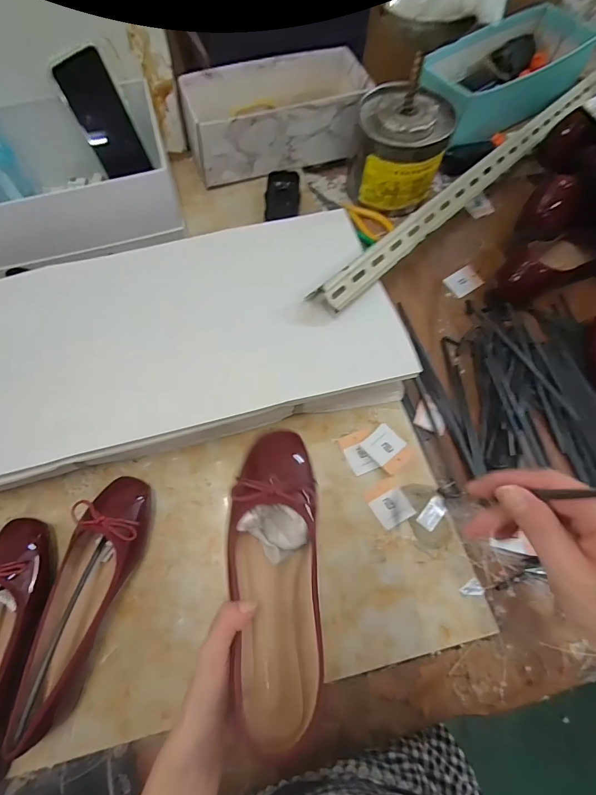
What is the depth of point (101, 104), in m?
0.539
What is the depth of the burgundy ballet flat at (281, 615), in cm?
31.4
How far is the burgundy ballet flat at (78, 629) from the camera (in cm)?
39.7
